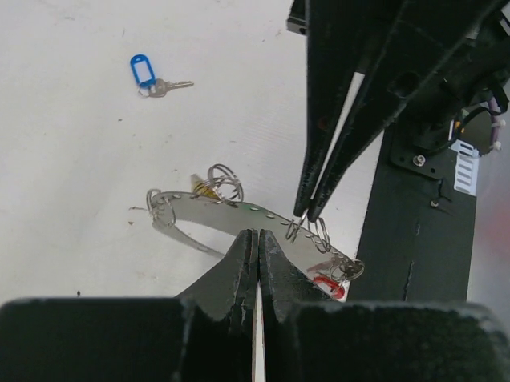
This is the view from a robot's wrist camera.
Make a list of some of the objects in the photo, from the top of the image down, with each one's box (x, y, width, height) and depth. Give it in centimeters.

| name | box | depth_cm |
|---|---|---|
| blue key tag | [130, 54, 26, 34] | 41.1 |
| silver key | [148, 78, 46, 20] | 40.8 |

